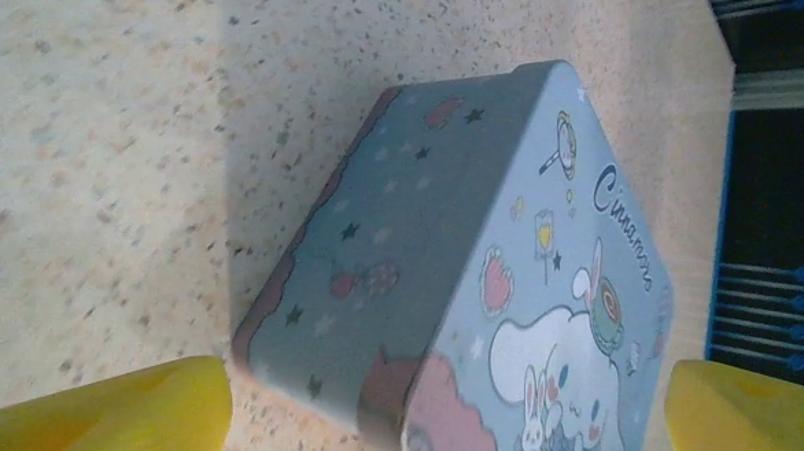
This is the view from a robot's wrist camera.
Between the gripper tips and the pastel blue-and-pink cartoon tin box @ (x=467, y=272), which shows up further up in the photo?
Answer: The pastel blue-and-pink cartoon tin box @ (x=467, y=272).
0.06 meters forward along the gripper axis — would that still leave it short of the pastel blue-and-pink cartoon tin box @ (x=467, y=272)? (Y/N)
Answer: N.
